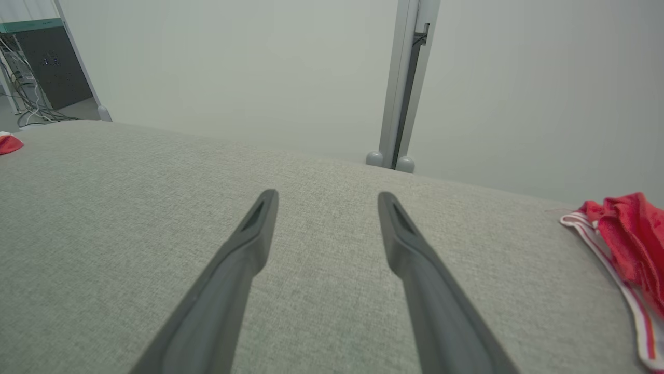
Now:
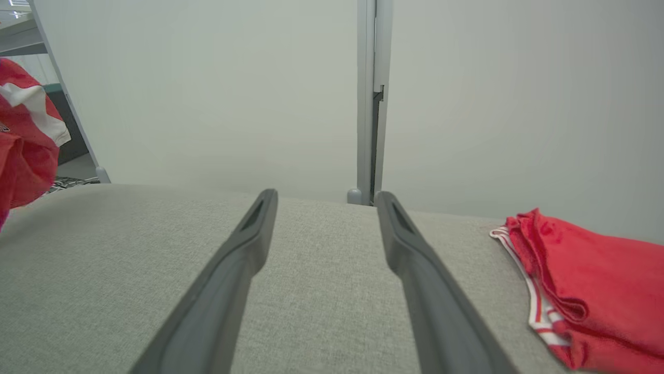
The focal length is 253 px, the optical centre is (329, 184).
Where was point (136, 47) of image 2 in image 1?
out of view
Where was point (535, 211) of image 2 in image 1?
[636, 196]
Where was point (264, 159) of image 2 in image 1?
[276, 109]
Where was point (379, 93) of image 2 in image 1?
[422, 36]
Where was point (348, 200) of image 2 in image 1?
[368, 163]
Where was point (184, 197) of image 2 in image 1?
[176, 140]
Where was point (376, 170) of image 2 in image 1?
[403, 132]
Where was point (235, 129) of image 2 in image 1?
[245, 71]
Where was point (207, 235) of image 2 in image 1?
[194, 186]
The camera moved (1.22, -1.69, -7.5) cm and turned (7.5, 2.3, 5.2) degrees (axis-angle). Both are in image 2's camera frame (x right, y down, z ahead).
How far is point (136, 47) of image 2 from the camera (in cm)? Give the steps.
Same point in image 1: out of view, so can't triangulate
Depth ≈ 65.5 cm
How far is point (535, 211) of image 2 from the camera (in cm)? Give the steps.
Same point in image 1: (636, 196)
Lens distortion: too large to triangulate
Depth ≈ 27.0 cm
